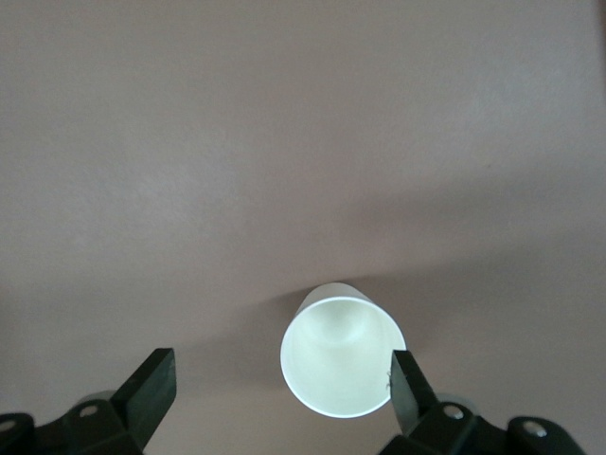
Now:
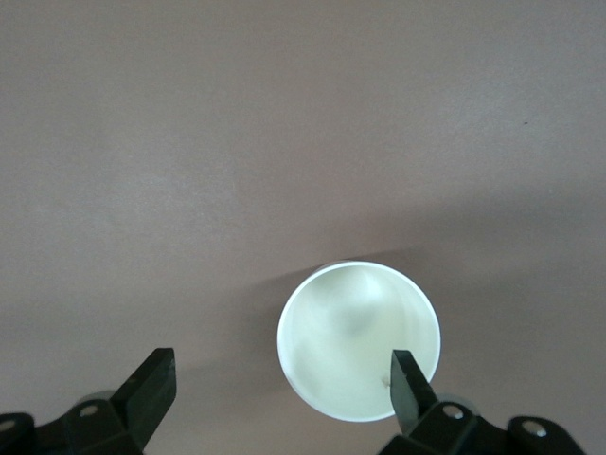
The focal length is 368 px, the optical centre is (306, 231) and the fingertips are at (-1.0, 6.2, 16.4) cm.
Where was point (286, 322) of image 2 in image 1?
[288, 338]
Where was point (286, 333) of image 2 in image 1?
[288, 348]
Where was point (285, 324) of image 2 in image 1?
[287, 340]
